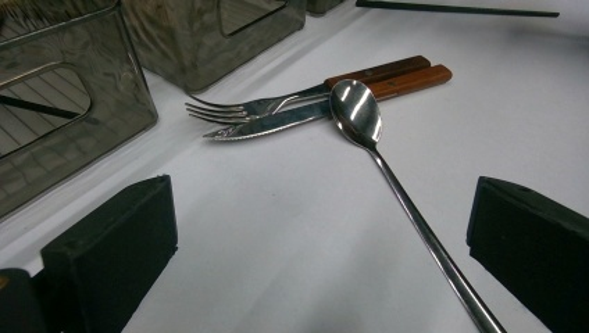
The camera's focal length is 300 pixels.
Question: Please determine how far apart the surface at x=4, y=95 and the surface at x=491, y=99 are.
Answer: 14.4 inches

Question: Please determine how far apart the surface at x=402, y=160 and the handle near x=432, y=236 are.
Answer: 2.1 inches

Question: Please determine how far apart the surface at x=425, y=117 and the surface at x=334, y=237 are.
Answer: 5.0 inches

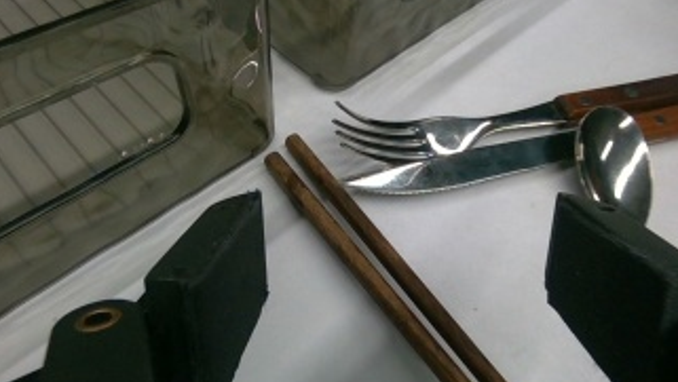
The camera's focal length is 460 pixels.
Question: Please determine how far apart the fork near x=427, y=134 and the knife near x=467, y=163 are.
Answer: 0.8 inches

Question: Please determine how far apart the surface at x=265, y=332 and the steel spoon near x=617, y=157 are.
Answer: 5.7 inches

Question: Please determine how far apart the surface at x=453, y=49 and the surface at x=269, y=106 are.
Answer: 4.2 inches

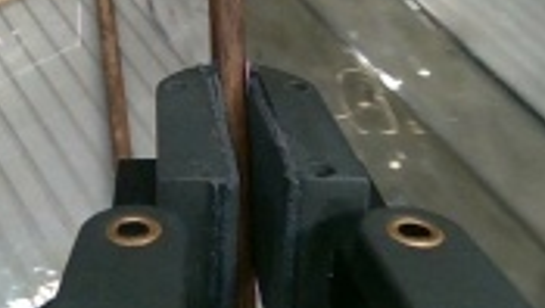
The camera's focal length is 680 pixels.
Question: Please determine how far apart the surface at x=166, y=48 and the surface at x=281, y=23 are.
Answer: 2.9 inches

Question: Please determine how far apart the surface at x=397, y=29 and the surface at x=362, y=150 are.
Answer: 1.4 inches

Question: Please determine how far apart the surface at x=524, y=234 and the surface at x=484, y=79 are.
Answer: 1.7 inches

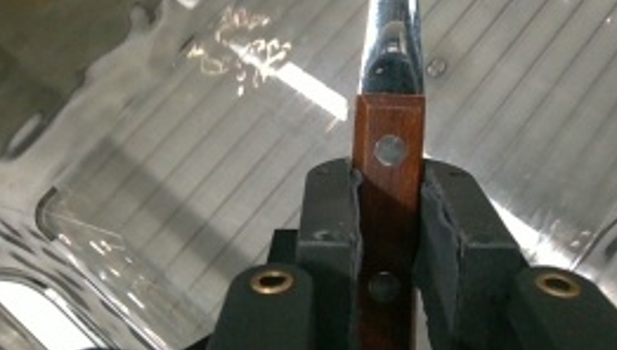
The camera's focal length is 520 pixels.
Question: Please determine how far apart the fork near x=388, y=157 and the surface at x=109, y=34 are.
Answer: 4.1 inches

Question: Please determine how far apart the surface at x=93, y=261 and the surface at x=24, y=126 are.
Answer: 1.9 inches

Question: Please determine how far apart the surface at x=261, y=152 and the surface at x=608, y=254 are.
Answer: 4.3 inches

